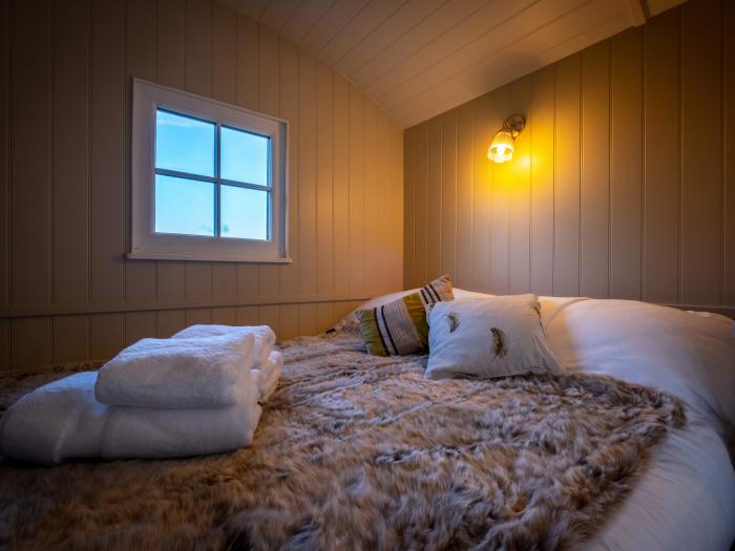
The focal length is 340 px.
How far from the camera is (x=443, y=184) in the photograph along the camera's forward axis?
6.91ft

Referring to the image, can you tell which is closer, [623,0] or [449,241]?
[623,0]

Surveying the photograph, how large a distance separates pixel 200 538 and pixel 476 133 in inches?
80.4

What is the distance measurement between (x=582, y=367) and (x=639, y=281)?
0.60 metres

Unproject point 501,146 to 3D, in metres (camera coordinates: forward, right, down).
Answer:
(1.68, 0.66, -0.64)

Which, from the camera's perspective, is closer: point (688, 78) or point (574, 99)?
point (688, 78)

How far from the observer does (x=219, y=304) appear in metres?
1.68

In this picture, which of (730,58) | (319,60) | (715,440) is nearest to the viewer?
(715,440)

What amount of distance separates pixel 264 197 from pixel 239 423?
4.87ft

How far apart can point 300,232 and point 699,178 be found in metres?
1.74

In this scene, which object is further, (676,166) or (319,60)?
(319,60)

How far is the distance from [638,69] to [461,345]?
1.32 meters

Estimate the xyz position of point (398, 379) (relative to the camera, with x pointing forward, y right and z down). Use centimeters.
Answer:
(104, 9, 32)

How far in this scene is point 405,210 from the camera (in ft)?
7.82

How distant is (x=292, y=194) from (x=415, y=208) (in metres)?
0.85

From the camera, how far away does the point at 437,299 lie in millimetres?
1499

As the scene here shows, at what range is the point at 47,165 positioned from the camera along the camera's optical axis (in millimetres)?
1315

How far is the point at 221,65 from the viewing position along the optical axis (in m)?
1.69

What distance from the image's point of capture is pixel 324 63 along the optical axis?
2.03 meters

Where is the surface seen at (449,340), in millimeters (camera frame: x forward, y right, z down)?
(1142, 277, 219)

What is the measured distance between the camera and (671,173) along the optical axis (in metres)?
1.28

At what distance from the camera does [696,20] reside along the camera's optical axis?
122 cm

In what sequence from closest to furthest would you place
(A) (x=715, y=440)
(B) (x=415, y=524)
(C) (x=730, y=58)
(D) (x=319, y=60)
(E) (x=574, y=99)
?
(B) (x=415, y=524)
(A) (x=715, y=440)
(C) (x=730, y=58)
(E) (x=574, y=99)
(D) (x=319, y=60)
